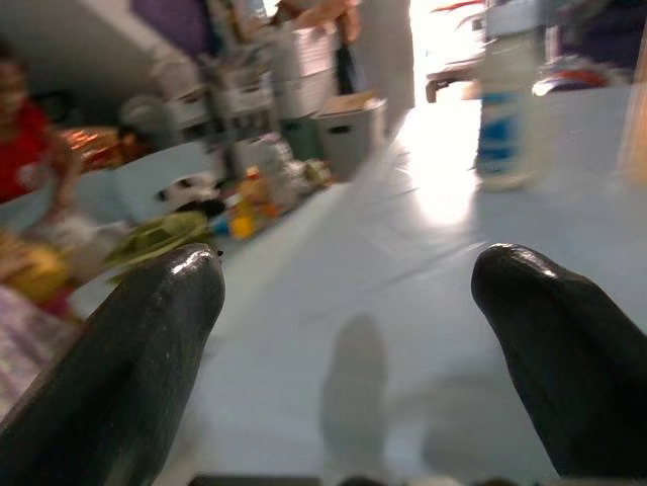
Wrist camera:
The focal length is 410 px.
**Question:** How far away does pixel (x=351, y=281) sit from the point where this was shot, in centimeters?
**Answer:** 27.0 centimeters

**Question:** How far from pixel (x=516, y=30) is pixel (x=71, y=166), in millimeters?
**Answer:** 1212 millimeters

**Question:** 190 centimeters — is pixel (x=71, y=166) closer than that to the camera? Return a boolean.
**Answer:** True

